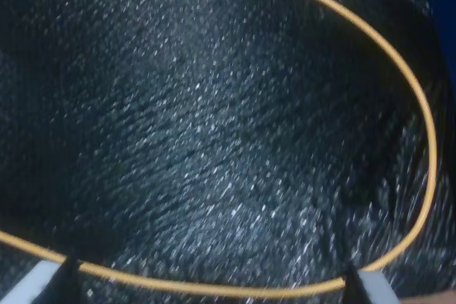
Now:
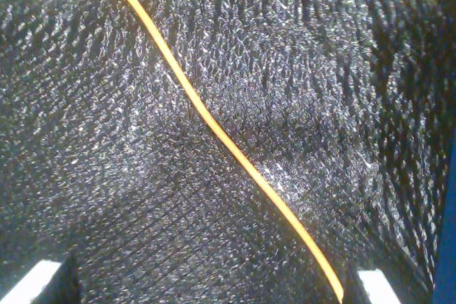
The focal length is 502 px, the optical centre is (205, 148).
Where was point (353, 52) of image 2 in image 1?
out of view
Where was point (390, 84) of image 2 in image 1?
out of view
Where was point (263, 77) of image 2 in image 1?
out of view
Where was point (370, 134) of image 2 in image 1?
out of view
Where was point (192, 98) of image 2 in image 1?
out of view
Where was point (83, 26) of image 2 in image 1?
out of view
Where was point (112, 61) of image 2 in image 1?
out of view
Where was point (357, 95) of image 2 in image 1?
out of view
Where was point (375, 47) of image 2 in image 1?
out of view
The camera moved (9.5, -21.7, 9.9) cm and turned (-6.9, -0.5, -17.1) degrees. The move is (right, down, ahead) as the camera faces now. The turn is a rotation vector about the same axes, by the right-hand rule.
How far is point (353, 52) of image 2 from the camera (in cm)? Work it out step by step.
Same point in image 1: out of view, so can't triangulate
Depth ≈ 39.6 cm
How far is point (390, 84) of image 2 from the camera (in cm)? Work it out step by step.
Same point in image 1: out of view, so can't triangulate
Depth ≈ 39.5 cm
